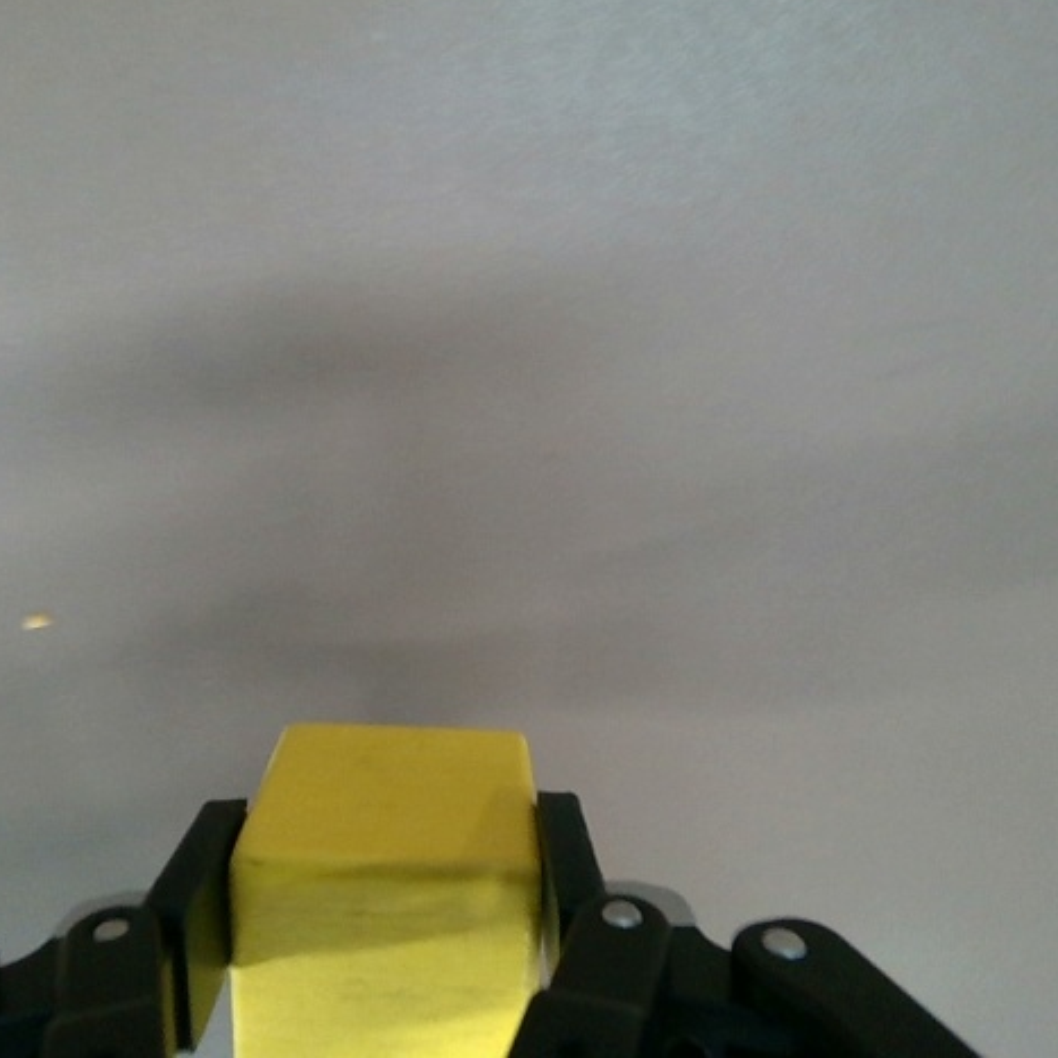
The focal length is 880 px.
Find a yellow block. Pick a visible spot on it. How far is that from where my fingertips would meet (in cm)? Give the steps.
Where the fingertips would meet: pixel (389, 837), depth ≈ 16.4 cm
Yellow block: pixel (384, 864), depth ≈ 13.6 cm
Ahead = object depth - fingertip depth = 13.6 - 16.4 = -2.8 cm
Right of the fingertips ≈ 0.1 cm
Down from the fingertips ≈ -0.6 cm
Distance = √(ahead² + right² + down²) = √((-2.8)² + 0.1² + (-0.6)²) = 2.9 cm
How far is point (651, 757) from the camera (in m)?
0.28
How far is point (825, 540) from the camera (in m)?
0.25
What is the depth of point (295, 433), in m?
0.25
